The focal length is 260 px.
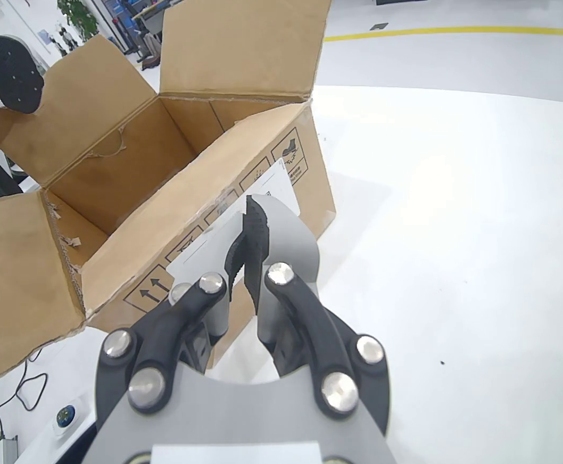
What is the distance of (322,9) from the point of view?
19.3cm

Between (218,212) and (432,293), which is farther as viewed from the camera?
(432,293)

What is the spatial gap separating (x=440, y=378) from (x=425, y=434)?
42 mm

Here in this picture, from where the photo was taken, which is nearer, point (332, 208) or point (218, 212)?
point (218, 212)

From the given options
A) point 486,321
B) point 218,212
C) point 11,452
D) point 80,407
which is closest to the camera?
point 218,212

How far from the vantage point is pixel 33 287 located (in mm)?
165

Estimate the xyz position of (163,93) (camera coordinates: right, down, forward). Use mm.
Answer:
(-188, -220, 368)

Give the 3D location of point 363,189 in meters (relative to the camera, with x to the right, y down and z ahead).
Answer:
(0.105, -0.056, 0.345)

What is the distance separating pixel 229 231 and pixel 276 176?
0.116 meters

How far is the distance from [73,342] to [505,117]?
1.629 meters

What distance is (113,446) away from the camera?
0.152ft

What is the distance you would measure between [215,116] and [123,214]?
240 mm

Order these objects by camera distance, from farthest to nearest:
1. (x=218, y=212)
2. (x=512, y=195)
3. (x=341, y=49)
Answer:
(x=341, y=49), (x=512, y=195), (x=218, y=212)

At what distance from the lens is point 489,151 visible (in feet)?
1.044

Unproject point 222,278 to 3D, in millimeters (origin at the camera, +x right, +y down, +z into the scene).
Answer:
(-22, 17, 90)

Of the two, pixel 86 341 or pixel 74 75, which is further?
pixel 86 341

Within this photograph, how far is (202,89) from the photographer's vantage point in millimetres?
306

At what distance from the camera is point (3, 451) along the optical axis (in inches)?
32.31

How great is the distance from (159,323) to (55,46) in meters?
7.223

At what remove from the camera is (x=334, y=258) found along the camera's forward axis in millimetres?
301

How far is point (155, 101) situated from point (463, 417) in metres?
0.516

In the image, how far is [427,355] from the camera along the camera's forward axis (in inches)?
8.89

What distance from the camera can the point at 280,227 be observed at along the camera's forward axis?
0.102 m
